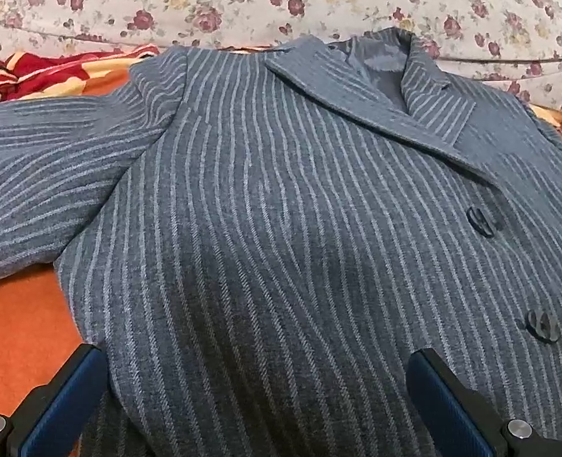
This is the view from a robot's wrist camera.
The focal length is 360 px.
Check: the spot at pixel (x=418, y=231) nearer than 7.2 cm to camera? Reply YES or NO.
NO
What's the distance from my viewpoint to the spot at pixel (x=98, y=338)?
around 11.3 cm
How far away from the viewer does the spot at pixel (x=72, y=425) sit?
around 7.7 cm
Which has the lower depth value, the spot at pixel (x=70, y=409) or the spot at pixel (x=555, y=237)?
the spot at pixel (x=70, y=409)
Given the spot at pixel (x=145, y=254) and the spot at pixel (x=318, y=220), return the one farther from the camera.
the spot at pixel (x=318, y=220)
